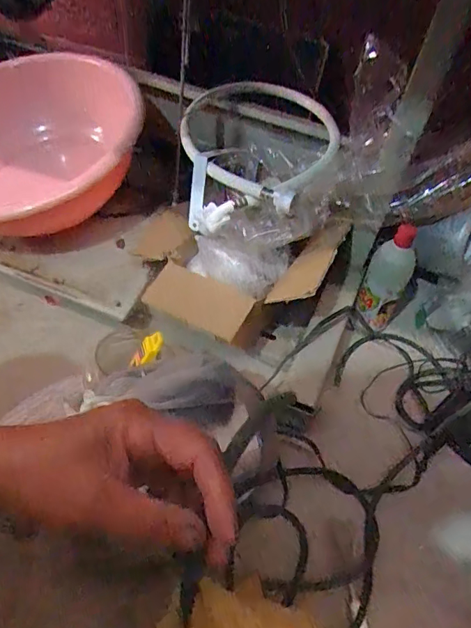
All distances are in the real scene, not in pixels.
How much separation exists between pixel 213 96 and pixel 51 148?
0.310 meters

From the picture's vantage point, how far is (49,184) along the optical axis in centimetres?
88.1

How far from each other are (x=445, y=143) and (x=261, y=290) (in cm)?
29.2

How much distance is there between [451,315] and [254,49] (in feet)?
1.671

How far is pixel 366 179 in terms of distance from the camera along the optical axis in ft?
2.041

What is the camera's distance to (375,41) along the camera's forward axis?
55.4 cm

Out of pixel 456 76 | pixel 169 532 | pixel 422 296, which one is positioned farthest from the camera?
pixel 422 296

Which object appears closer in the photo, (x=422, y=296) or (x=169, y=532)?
(x=169, y=532)

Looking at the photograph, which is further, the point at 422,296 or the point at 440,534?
the point at 422,296

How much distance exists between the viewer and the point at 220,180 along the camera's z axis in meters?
0.644

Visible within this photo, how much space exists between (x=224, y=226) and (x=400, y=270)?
27.6cm

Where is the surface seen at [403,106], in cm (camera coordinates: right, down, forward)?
(20.1, -24.8, 56.1)

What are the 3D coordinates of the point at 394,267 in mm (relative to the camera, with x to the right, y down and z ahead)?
(236, -70, 700)

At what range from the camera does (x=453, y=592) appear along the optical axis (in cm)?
55.2

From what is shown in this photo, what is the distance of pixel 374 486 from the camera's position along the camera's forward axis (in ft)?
2.047

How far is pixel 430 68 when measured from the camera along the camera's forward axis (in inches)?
20.69

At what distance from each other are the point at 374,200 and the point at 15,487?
0.565 m

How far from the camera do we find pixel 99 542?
0.772 feet

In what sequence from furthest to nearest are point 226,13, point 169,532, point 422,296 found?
point 422,296
point 226,13
point 169,532

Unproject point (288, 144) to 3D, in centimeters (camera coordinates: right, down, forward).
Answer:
(8.1, -26.0, 72.0)

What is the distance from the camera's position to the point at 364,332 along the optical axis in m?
0.758

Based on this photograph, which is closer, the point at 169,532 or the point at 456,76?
the point at 169,532

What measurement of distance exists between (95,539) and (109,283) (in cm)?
50.9
